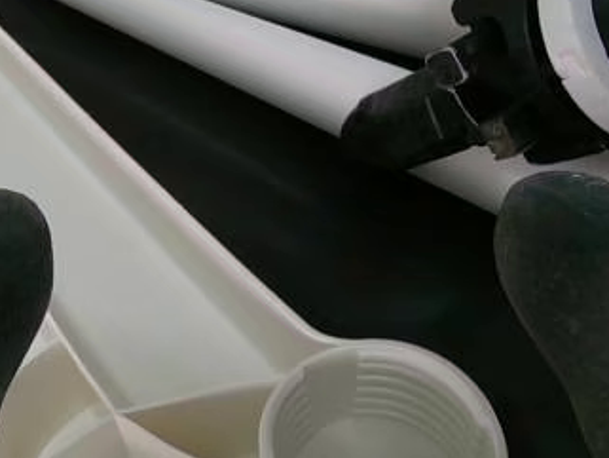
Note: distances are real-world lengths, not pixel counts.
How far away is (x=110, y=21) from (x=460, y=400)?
0.827 ft

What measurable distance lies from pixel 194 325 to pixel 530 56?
4.82 inches

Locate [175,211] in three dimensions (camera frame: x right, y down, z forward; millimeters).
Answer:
(-41, -6, 241)

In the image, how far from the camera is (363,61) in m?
0.29

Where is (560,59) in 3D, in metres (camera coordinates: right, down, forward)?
(0.065, -0.043, 0.199)

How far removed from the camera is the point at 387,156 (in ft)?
0.86

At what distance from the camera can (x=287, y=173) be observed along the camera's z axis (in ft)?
0.97

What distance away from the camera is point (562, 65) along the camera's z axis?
0.655ft

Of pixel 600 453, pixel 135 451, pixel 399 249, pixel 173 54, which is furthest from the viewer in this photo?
pixel 173 54

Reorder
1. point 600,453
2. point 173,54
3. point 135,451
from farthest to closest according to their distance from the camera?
point 173,54 > point 135,451 > point 600,453

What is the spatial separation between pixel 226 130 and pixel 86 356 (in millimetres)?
124

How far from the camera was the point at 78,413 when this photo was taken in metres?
0.20

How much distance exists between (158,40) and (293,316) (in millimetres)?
181

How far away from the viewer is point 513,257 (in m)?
0.10

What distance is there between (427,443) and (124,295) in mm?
100

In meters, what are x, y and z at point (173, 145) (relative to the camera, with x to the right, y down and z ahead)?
(-0.054, -0.035, 0.311)

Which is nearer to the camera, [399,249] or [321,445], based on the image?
[321,445]

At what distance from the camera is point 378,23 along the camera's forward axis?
0.32 meters

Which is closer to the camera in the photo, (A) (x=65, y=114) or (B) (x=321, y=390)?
(B) (x=321, y=390)

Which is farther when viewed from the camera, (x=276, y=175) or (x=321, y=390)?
(x=276, y=175)

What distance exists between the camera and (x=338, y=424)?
20.8 centimetres

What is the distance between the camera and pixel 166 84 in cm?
34.4
